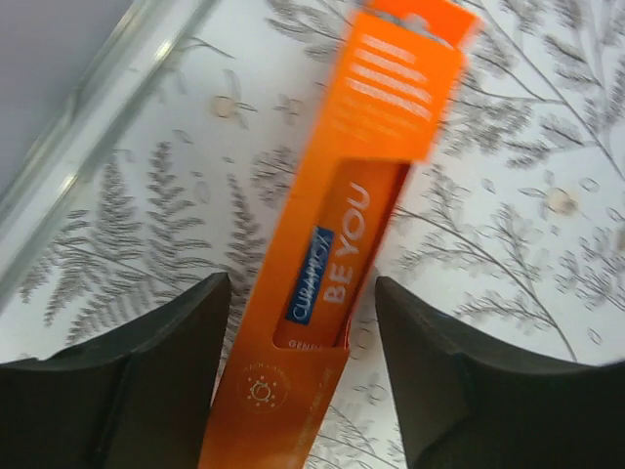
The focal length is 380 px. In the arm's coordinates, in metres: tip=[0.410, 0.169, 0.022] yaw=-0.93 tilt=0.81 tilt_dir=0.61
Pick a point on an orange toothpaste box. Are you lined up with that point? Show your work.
Orange toothpaste box: pixel (332, 264)
Where the gripper would land, going straight down: (301, 284)
Gap right in the picture ≈ 0.009 m
Gap up in the picture ≈ 0.012 m
Picture right, in the arm's axes = (cos(yaw), sin(yaw)) = (cos(-0.93), sin(-0.93)) = (0.598, -0.802)
Picture up, in the arm's axes = (-sin(yaw), cos(yaw)) = (0.802, 0.598)
Move = gap right × picture right + gap up × picture up = 0.009 × (0.598, -0.802) + 0.012 × (0.802, 0.598) = (0.015, 0.000) m
Target = tip + move = (0.410, 0.169) + (0.015, 0.000) = (0.425, 0.169) m
Length of the move = √(0.015² + 0.000²) = 0.015 m
Lined up (within 0.02 m)? 0.015 < 0.02, so yes
